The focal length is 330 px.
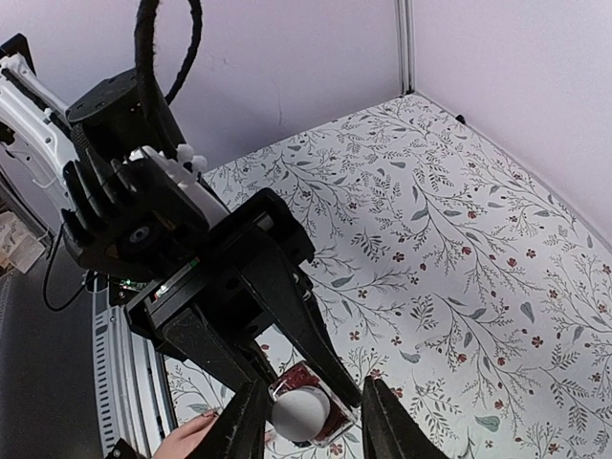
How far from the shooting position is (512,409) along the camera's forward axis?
292mm

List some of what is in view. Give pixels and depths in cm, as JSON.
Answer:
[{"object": "cap", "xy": [299, 413], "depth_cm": 8.2}]

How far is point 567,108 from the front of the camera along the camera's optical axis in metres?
0.395

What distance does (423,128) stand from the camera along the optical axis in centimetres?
65.5

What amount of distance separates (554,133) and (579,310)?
0.308m

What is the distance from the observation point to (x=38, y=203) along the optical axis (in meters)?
0.597

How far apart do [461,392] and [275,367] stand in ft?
0.768

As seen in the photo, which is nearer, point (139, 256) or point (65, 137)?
point (139, 256)

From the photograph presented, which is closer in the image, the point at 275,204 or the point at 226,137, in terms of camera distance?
the point at 275,204

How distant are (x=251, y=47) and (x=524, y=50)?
52.9 cm

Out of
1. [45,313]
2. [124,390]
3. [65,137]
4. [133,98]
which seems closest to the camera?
[133,98]

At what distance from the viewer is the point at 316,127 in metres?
0.725

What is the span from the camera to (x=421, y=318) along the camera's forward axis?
397mm

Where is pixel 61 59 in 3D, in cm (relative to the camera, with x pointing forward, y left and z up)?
(44.3, 46.9, 32.1)

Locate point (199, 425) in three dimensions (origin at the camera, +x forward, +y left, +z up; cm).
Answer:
(34.1, 13.4, -24.6)

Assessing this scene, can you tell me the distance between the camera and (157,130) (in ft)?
0.331

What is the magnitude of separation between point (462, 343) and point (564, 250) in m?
0.243

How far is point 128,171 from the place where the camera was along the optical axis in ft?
0.243
